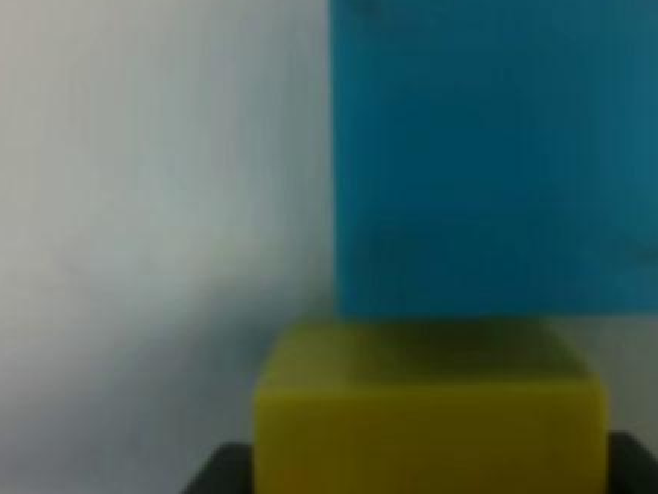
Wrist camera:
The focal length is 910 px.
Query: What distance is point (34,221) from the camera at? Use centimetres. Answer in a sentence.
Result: Point (34,221) has a depth from the camera of 14.7 centimetres.
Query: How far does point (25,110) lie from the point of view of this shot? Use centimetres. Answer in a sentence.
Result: From where the picture was taken, point (25,110) is about 14.6 centimetres away.
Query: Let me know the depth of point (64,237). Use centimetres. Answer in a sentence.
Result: Point (64,237) sits 14.7 centimetres from the camera.
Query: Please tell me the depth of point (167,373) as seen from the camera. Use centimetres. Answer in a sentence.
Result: The camera sees point (167,373) at a depth of 14.8 centimetres.
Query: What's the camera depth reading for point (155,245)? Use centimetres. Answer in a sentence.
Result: The distance from the camera to point (155,245) is 14.6 centimetres.
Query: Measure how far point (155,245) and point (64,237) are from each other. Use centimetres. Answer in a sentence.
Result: Measured point to point, point (155,245) and point (64,237) are 1.4 centimetres apart.
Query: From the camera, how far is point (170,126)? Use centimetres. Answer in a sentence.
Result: From the viewpoint of this photo, point (170,126) is 14.4 centimetres away.
